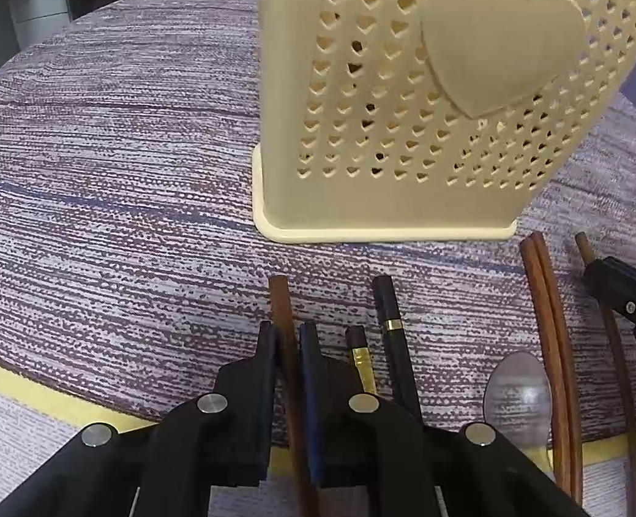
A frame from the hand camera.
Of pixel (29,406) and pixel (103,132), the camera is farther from pixel (103,132).
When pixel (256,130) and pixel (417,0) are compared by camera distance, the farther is pixel (256,130).
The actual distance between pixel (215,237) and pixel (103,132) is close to 10 cm.
